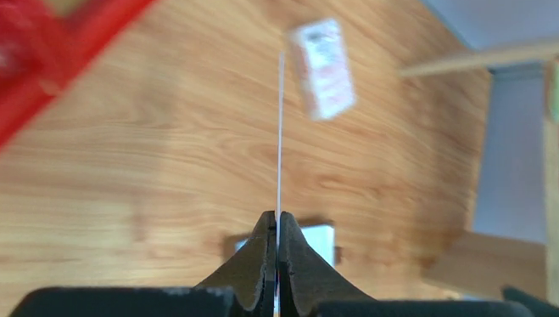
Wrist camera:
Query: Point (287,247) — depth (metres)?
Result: around 0.101 metres
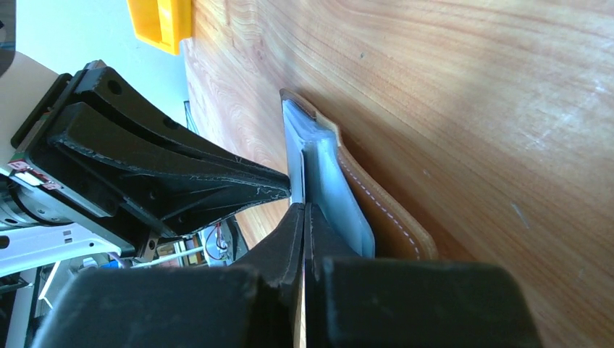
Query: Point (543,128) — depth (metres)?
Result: around 0.077 metres
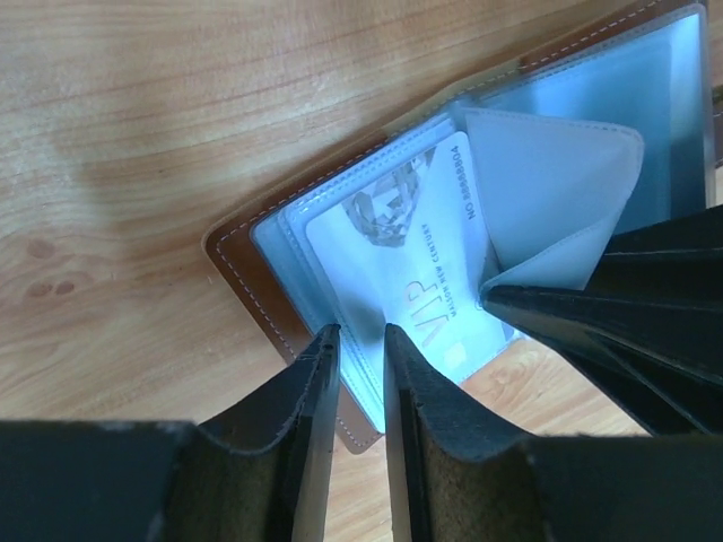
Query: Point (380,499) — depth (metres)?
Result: around 0.203 metres
